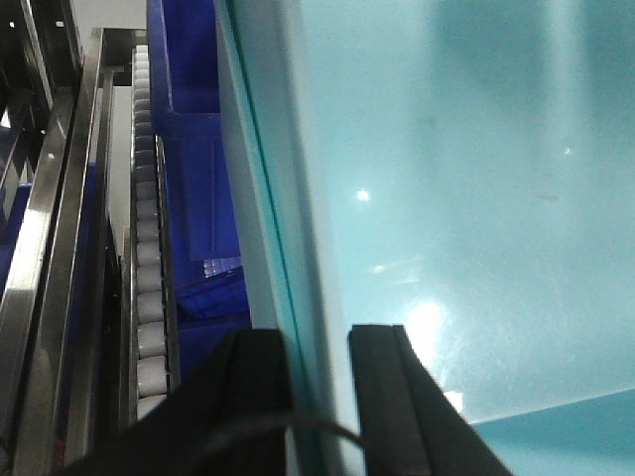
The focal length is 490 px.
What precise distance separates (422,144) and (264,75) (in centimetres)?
11.2

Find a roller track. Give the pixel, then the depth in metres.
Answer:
(150, 258), 0.504 metres

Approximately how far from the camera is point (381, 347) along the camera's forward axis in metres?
0.10

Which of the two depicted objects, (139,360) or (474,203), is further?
(139,360)

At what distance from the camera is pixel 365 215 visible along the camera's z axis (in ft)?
0.72

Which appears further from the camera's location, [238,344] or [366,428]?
[238,344]

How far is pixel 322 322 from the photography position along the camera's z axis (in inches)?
3.93

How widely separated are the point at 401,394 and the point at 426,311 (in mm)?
138

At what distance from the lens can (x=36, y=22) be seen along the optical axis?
679 mm

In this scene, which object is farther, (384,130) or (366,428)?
(384,130)

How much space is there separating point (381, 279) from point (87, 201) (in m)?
0.40

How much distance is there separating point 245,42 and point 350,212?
9.8 cm

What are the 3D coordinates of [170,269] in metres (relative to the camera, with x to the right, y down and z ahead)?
(-0.140, 0.054, 0.498)

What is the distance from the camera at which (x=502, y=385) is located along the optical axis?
220 mm

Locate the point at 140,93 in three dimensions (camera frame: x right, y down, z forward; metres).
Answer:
(-0.267, -0.195, 0.784)

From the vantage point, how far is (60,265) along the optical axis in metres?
0.45

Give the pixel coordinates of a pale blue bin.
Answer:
(466, 198)

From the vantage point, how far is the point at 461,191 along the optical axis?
0.22 m

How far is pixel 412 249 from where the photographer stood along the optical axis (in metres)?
0.22
